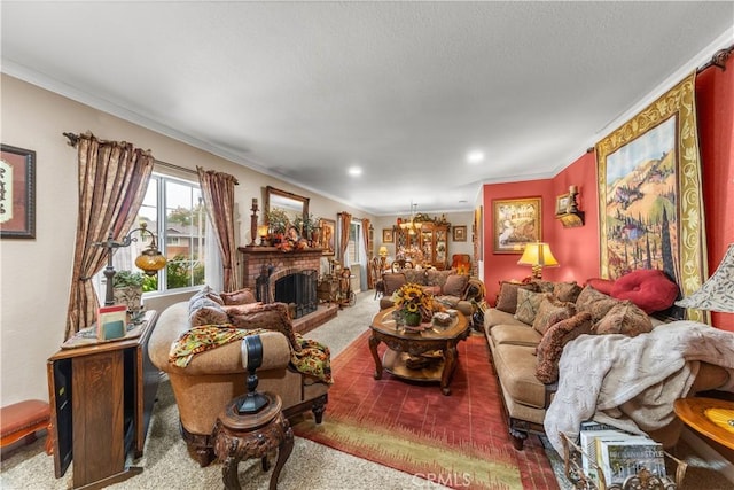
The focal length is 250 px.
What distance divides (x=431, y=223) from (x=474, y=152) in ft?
15.0

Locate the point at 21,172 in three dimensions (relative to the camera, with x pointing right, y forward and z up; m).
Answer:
(-2.49, 1.80, 0.52)

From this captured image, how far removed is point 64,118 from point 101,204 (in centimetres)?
70

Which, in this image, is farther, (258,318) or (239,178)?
(239,178)

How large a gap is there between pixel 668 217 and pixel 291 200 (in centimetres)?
460

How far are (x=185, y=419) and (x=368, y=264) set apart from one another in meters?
6.57

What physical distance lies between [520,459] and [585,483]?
1.23 feet

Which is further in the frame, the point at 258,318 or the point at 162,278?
the point at 162,278

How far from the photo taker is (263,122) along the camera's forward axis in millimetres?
2568

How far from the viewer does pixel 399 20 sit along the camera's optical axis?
139 centimetres

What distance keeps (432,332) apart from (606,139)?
8.87 ft

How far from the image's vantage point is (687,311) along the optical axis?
1755 millimetres

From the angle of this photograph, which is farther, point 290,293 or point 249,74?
point 290,293

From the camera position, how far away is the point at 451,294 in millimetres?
4867

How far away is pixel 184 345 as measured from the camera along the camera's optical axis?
1.41m

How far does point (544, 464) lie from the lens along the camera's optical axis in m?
1.58

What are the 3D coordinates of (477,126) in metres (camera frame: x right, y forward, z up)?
(1.16, 2.63, 1.24)

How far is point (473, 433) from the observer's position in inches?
72.9

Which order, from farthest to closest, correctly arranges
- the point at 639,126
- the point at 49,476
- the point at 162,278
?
the point at 162,278, the point at 639,126, the point at 49,476

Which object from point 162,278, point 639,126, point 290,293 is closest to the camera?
point 639,126

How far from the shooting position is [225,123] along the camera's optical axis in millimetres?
2590

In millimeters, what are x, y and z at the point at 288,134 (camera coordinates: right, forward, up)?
(-890, 2842, 1247)

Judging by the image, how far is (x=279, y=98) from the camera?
214cm
